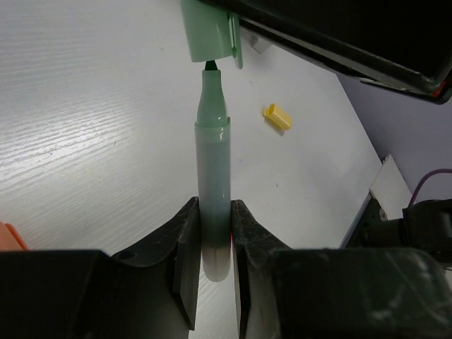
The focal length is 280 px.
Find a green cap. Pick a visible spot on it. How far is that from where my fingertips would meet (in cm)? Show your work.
Where the fingertips would meet: pixel (217, 203), depth ≈ 14.9 cm
Green cap: pixel (209, 25), depth ≈ 8.4 cm
Forward = object depth - fingertip depth = 8.4 - 14.9 = -6.5 cm
Right of the fingertips ≈ 0.0 cm
Down from the fingertips ≈ -6.2 cm
Straight-line distance = √(forward² + right² + down²) = √((-6.5)² + 0.0² + (-6.2)²) = 9.0 cm
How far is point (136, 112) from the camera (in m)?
0.262
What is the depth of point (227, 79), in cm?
36.2
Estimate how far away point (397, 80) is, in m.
0.079
